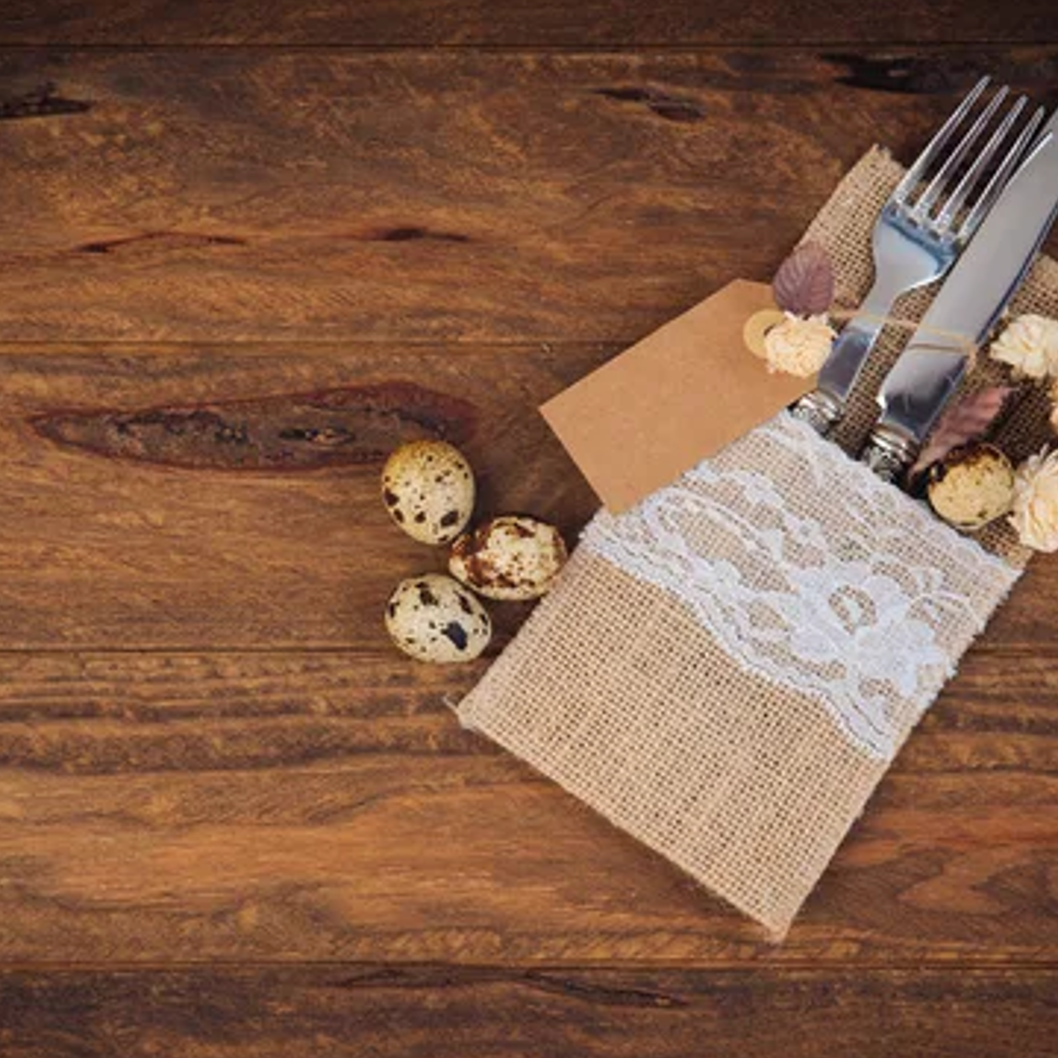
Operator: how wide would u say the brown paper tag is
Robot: approx. 3.9 centimeters
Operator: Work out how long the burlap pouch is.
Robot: approx. 20.3 centimeters
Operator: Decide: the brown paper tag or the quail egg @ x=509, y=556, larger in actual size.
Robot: the brown paper tag
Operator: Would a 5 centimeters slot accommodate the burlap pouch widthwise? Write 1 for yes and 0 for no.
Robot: 0
